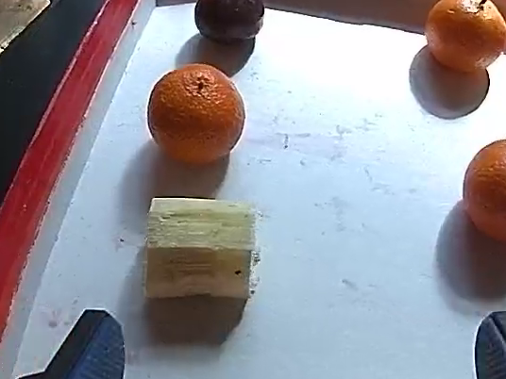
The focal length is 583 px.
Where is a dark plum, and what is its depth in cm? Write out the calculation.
Location: (228, 10)
Edges: (194, 10), (262, 18)
Apparent size = sqrt((262 - 194)**2 + (18 - 10)**2) = 68 px
True size ~ 3.0 cm
Distance = focal length * true size / apparent size = 583 * 3.0 / 68 = 25.7 cm
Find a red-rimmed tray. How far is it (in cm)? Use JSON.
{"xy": [29, 206], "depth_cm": 18.6}
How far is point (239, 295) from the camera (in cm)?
18.4
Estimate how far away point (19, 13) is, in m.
0.70
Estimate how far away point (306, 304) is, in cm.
19.3
